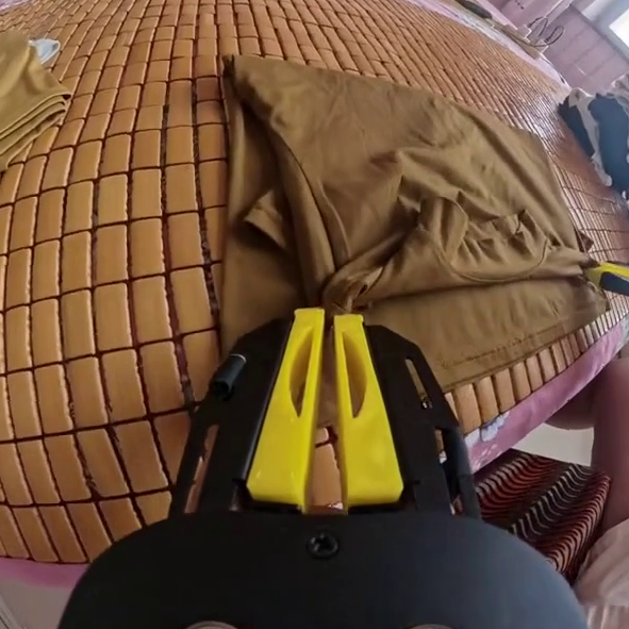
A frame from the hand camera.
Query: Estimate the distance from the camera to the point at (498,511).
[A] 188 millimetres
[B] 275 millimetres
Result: [B] 275 millimetres
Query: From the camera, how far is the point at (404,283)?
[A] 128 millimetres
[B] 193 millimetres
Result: [B] 193 millimetres
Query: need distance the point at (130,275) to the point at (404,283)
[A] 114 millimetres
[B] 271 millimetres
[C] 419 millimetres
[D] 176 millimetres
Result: [D] 176 millimetres
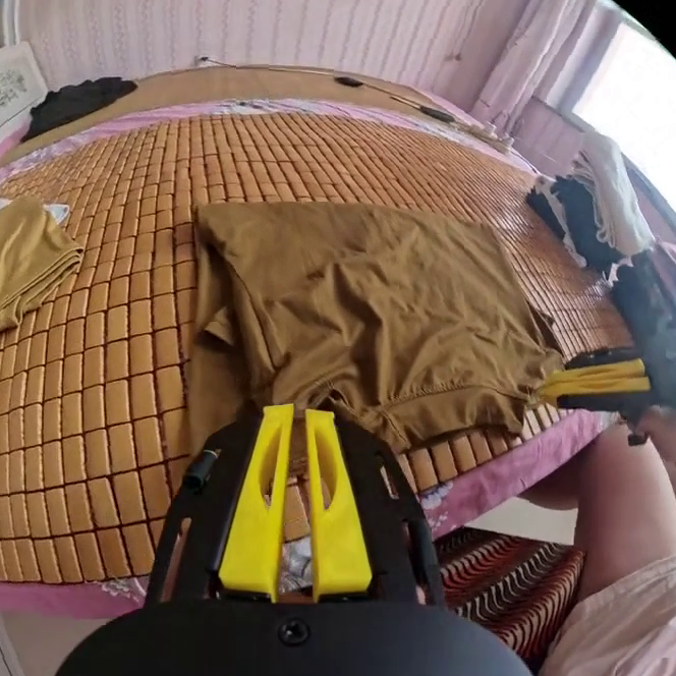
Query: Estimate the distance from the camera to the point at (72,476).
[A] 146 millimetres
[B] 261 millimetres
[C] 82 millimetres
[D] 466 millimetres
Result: [A] 146 millimetres
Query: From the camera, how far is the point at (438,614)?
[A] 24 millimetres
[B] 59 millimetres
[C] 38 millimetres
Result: [C] 38 millimetres
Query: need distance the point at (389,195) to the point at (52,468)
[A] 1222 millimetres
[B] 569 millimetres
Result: [B] 569 millimetres
